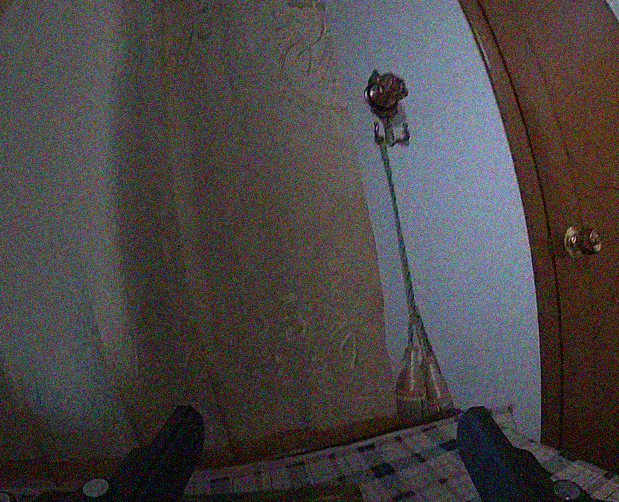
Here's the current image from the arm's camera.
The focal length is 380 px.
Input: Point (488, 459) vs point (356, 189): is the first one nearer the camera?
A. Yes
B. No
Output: A. Yes
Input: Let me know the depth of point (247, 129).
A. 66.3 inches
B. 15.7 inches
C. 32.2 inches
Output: B. 15.7 inches
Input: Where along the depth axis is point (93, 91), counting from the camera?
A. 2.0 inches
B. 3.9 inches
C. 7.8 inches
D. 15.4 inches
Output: D. 15.4 inches
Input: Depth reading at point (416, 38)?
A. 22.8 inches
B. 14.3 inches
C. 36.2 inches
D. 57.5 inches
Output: A. 22.8 inches
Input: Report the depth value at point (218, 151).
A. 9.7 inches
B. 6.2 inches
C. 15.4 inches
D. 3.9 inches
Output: C. 15.4 inches
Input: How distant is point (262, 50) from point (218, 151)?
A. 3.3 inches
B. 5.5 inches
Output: B. 5.5 inches
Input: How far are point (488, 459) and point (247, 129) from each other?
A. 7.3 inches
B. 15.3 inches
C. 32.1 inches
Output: B. 15.3 inches
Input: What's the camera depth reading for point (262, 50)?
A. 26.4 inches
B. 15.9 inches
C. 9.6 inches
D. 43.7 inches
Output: B. 15.9 inches
